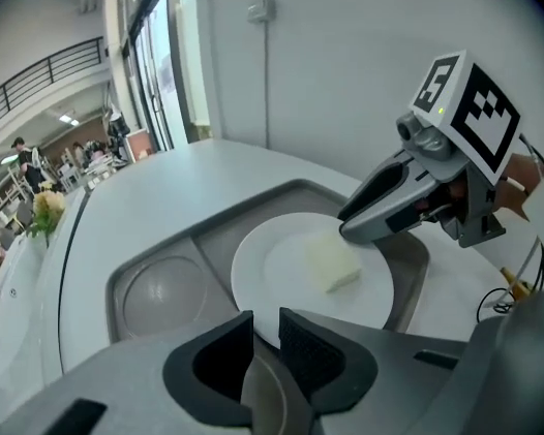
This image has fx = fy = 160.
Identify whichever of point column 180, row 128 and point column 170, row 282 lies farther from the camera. Point column 180, row 128
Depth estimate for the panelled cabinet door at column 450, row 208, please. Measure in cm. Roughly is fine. Can't see any panelled cabinet door
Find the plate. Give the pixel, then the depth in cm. column 288, row 270, 14 cm
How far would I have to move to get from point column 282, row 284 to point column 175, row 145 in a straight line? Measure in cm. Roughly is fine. ~258 cm
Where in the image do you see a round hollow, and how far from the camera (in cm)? column 164, row 289, 13 cm
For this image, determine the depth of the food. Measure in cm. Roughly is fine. ~14 cm
